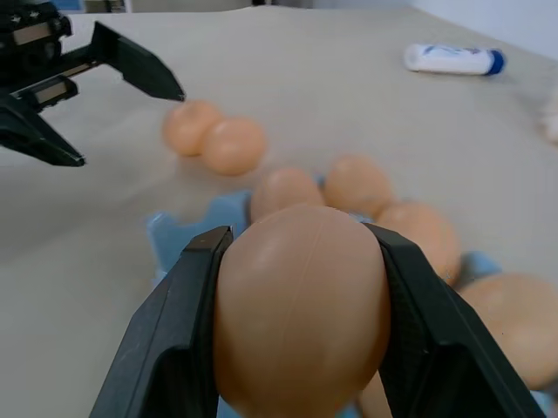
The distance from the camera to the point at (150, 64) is twenty-two centimetres.
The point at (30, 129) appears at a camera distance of sixteen centimetres.
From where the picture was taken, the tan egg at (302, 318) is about six centimetres away.
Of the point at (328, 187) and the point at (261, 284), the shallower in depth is the point at (261, 284).
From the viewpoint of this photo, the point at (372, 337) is six centimetres away.
